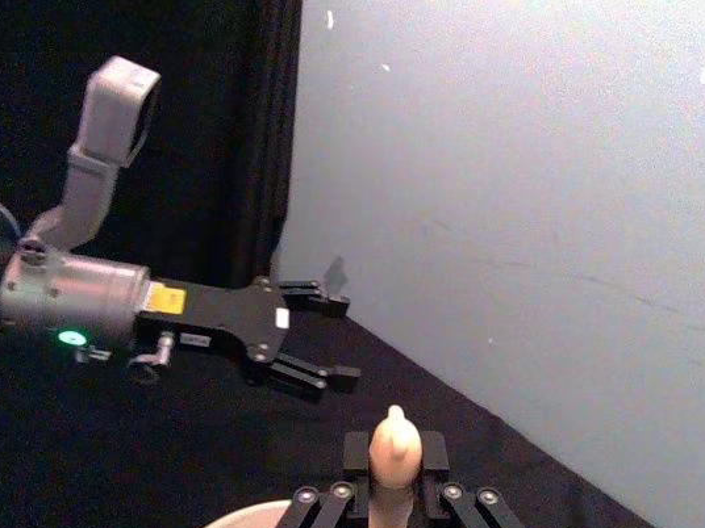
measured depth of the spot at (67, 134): 0.861 meters
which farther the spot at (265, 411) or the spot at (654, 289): the spot at (265, 411)
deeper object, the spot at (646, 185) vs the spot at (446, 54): the spot at (446, 54)
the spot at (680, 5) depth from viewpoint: 0.411 meters
